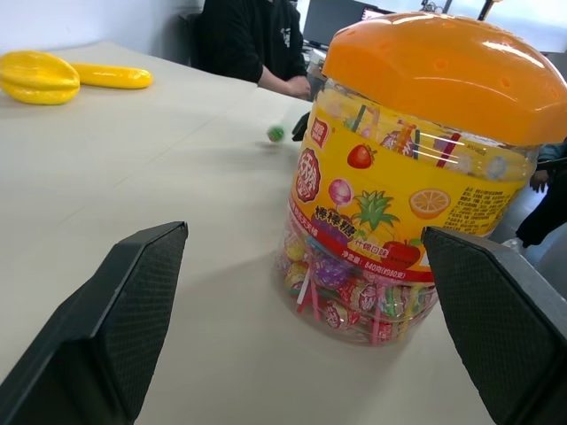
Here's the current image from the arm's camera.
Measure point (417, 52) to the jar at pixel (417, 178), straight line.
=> about 5.6 centimetres
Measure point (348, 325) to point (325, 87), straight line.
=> about 15.8 centimetres
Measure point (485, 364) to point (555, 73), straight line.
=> about 15.2 centimetres
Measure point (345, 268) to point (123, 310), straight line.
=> about 16.6 centimetres
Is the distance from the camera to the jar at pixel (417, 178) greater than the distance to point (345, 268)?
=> no
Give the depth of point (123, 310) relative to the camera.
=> about 6.3 centimetres
